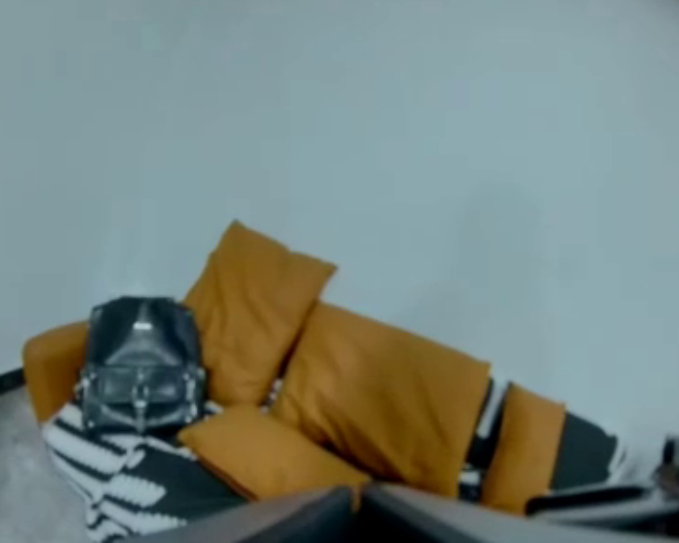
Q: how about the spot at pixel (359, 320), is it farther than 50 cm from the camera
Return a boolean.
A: True
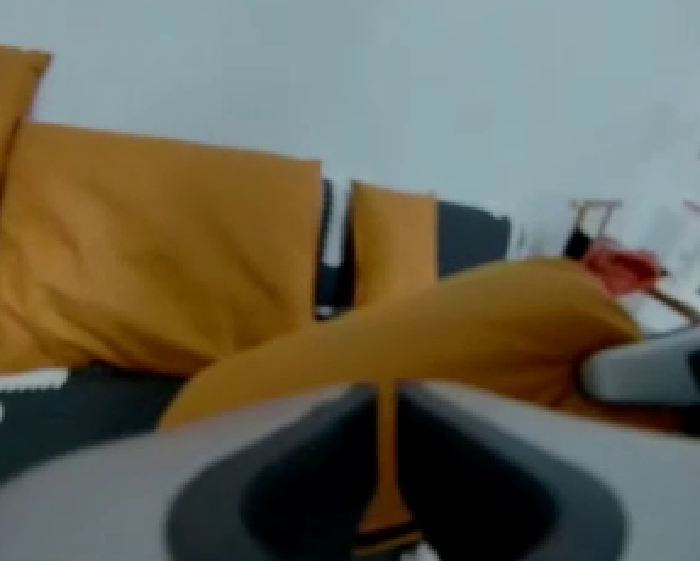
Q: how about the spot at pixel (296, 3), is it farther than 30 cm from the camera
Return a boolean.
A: True
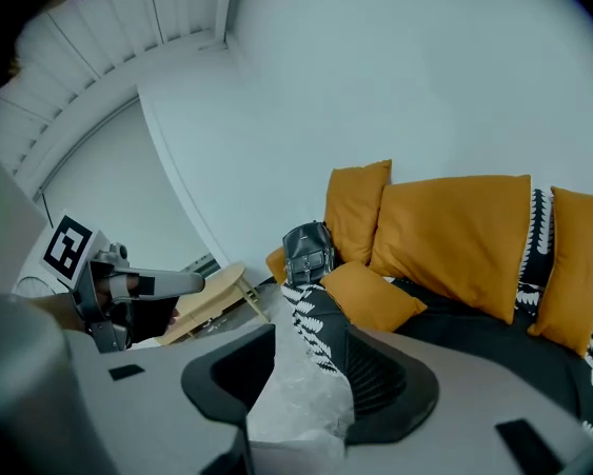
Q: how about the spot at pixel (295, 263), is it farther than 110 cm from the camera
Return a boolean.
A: False
